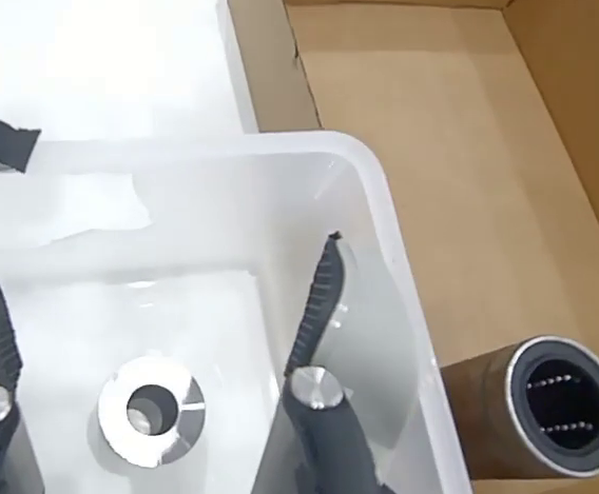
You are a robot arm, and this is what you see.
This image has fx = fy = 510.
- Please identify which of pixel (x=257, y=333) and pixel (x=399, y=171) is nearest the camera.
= pixel (x=257, y=333)
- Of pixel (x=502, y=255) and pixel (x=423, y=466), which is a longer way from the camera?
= pixel (x=502, y=255)
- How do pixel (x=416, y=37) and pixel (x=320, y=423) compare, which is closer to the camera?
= pixel (x=320, y=423)
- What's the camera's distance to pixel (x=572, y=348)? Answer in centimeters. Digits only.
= 21.3
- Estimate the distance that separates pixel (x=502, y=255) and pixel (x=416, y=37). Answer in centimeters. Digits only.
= 15.6
